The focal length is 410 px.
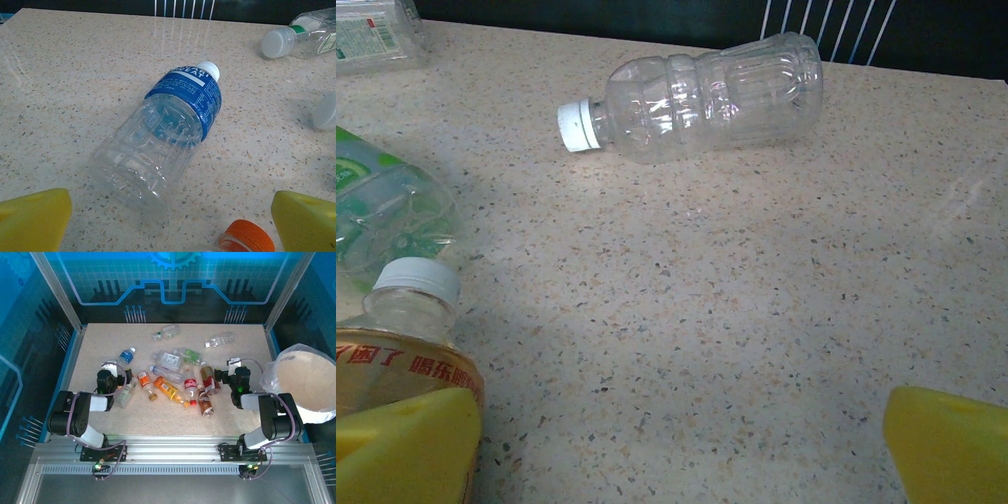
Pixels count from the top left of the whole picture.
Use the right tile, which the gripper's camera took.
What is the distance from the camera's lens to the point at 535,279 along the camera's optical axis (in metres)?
0.21

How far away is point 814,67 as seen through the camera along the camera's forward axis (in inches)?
9.34

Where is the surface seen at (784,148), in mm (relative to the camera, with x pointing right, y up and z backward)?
(81, 78, -298)

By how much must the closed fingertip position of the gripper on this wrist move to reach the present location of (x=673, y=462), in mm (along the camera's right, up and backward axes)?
(-1, -46, -67)

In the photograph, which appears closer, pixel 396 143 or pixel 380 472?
pixel 380 472

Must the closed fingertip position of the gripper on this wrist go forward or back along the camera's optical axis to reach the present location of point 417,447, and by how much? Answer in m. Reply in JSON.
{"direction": "back", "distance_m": 0.020}

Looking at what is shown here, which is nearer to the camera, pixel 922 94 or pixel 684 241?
pixel 684 241

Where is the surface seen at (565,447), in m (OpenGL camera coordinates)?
(-0.043, -0.076, -0.161)

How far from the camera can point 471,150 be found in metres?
0.28

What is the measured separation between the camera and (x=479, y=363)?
181 mm

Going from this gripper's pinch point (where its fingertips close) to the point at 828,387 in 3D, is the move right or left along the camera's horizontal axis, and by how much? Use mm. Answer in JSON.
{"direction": "right", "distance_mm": 68}

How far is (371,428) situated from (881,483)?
17.1 centimetres

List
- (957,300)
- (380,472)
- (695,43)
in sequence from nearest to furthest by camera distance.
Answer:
(380,472) → (957,300) → (695,43)

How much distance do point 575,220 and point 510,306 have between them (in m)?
0.06

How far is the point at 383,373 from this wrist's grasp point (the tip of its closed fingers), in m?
0.09

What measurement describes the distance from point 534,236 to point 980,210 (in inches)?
11.11

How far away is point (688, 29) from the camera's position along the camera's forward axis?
399 millimetres

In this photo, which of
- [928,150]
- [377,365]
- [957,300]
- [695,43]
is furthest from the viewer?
[695,43]

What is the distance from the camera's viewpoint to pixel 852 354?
0.638 feet

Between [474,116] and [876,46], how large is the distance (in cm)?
37.2

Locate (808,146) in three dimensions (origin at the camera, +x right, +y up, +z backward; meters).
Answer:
(0.099, 0.081, -0.302)

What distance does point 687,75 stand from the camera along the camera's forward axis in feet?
0.79

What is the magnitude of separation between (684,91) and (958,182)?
0.666 ft

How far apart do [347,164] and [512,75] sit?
8.09 inches

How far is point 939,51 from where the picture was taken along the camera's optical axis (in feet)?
1.29

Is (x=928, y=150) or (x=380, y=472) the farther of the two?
(x=928, y=150)

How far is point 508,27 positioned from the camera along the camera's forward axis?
1.358ft
